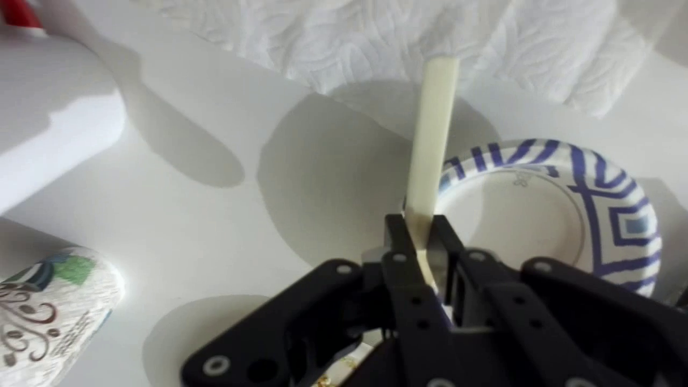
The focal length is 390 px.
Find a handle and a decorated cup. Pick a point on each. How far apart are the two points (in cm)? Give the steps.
Handle: at (433, 129), depth ≈ 14.5 cm
Decorated cup: at (53, 316), depth ≈ 25.1 cm
Difference across the image ≈ 24.0 cm
Depth difference = 25.1 − 14.5 = 10.6 cm
Distance = √(difference across the image² + depth difference²) = √(24.0² + 10.6²) = 26.2 cm
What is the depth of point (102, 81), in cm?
23.2
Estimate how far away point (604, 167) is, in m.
0.191
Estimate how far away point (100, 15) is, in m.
0.223
